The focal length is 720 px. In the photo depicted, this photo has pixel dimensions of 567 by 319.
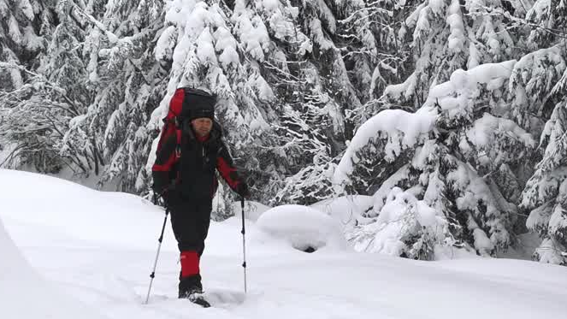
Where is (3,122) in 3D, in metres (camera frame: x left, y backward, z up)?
(8.25, -22.99, 1.05)

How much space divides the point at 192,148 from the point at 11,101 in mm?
18273

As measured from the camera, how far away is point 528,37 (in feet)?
41.7

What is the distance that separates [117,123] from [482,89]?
1020 centimetres

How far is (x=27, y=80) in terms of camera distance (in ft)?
88.2

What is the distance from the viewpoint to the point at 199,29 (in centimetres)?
1483

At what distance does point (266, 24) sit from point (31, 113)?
31.7 ft

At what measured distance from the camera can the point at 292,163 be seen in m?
16.6

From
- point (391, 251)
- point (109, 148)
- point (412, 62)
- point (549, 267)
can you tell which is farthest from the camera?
point (109, 148)

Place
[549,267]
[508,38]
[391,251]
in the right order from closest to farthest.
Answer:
[549,267]
[391,251]
[508,38]

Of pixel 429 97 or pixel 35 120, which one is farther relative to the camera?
pixel 35 120

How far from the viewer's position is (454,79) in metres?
11.6

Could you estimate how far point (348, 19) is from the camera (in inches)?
647

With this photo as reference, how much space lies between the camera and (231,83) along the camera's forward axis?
15.1 metres

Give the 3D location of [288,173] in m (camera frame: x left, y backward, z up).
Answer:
(-0.14, -16.92, -0.33)

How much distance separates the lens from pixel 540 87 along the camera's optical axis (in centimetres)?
1155

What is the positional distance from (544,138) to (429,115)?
1.91 metres

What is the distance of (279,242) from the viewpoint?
416 inches

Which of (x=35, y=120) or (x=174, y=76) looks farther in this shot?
(x=35, y=120)

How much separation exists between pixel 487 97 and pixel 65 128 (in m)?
15.1

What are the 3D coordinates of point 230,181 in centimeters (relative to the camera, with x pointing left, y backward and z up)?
(52, -738, -23)

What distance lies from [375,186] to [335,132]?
2313 mm
